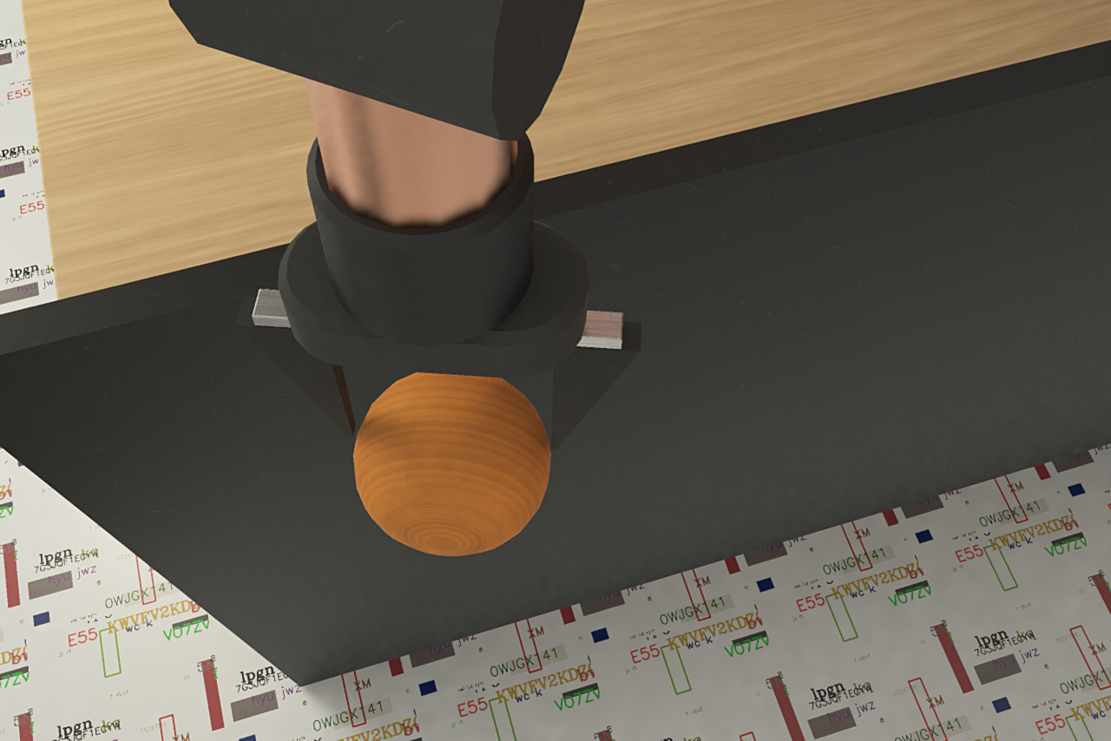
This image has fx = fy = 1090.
The camera sees the surface at (x=976, y=601) at a depth of 1224 mm.
The surface at (x=51, y=571) is more remote from the camera than the surface at (x=305, y=149) by 532 mm.
From the camera's viewpoint, the closer of the surface at (x=177, y=34) and the surface at (x=407, y=540) is the surface at (x=407, y=540).
The estimated distance from the surface at (x=407, y=540) to the surface at (x=305, y=149) is 348 mm.
The distance from the camera to the surface at (x=214, y=75) is 725 mm.
The z-distance from the camera to the surface at (x=519, y=525) is 445 mm.
